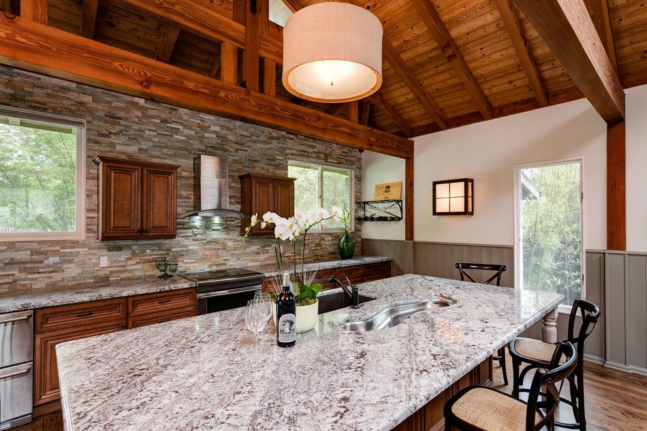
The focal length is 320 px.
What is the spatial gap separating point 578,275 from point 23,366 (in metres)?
5.19

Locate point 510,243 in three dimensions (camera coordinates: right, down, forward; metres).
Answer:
(2.35, 0.35, 4.05)

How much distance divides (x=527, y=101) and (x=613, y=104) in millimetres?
1183

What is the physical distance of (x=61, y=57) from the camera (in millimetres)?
2166

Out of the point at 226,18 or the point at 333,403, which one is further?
the point at 226,18

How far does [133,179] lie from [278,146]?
210 centimetres

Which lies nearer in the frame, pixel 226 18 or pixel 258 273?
pixel 226 18

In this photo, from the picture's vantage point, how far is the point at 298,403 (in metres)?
1.01

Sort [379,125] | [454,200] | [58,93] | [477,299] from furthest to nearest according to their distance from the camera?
[379,125], [454,200], [58,93], [477,299]

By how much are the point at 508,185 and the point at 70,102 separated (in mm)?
4946

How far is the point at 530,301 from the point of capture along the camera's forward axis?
2.34m

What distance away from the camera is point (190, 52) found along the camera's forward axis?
3.74m

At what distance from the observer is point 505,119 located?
162 inches

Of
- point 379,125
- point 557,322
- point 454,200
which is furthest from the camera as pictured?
point 379,125

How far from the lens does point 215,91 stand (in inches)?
111

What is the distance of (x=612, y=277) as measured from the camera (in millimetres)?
3291

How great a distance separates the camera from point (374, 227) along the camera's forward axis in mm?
5746

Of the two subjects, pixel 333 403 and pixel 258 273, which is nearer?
pixel 333 403

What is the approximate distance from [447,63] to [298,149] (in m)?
2.35

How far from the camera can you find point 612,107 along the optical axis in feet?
9.52

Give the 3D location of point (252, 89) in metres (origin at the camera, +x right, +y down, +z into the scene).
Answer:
(-0.68, -1.20, 3.06)

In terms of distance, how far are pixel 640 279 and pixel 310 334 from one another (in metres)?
3.52

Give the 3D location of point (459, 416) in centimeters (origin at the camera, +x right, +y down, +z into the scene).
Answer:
(63, 93, 149)
